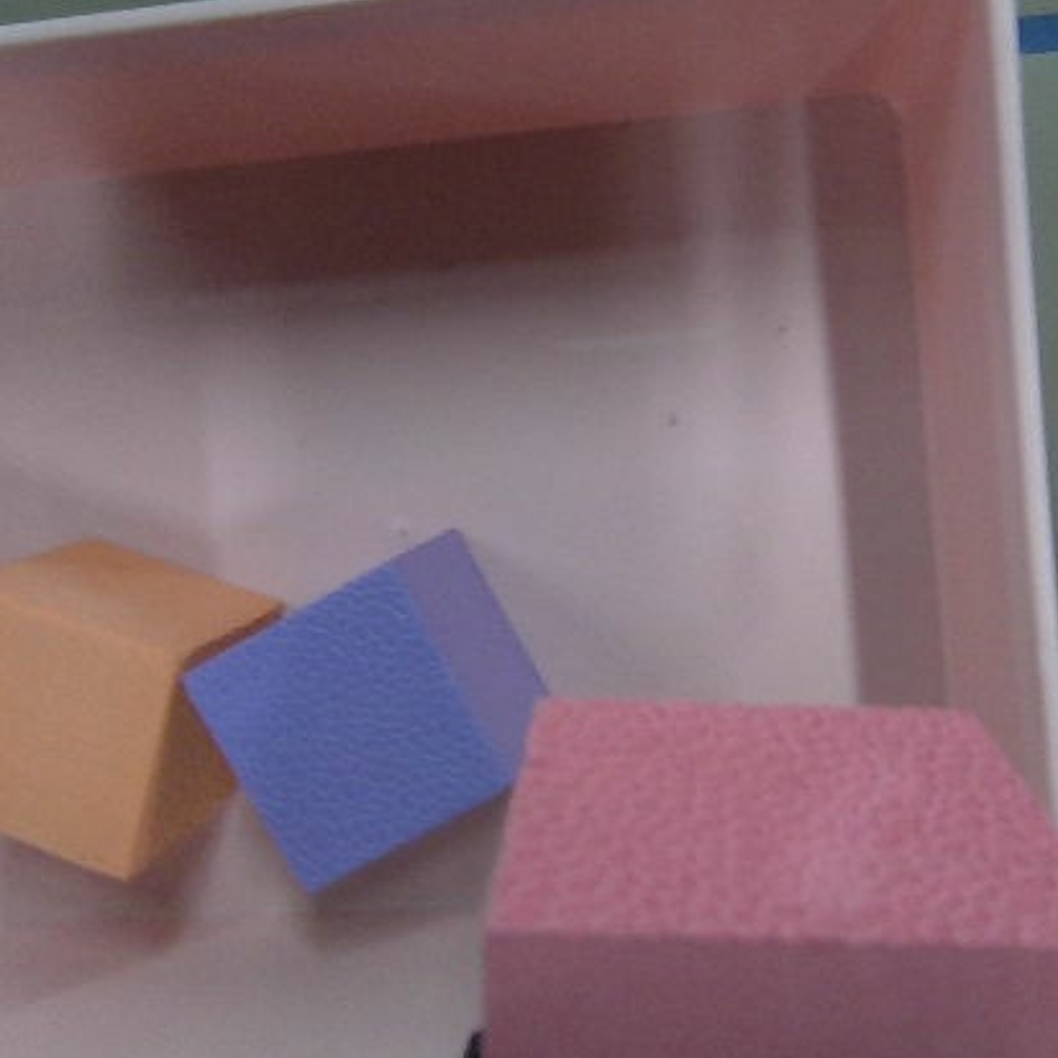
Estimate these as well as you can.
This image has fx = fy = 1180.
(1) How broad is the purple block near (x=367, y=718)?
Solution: It measures about 80 mm.
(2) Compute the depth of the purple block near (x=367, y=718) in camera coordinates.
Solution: That's 290 mm.
